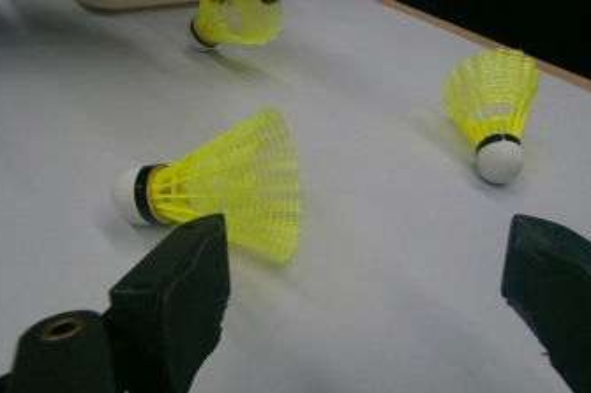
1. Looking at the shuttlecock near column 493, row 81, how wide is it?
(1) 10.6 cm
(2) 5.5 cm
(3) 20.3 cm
2
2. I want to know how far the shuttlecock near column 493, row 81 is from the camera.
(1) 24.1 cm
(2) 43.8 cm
1
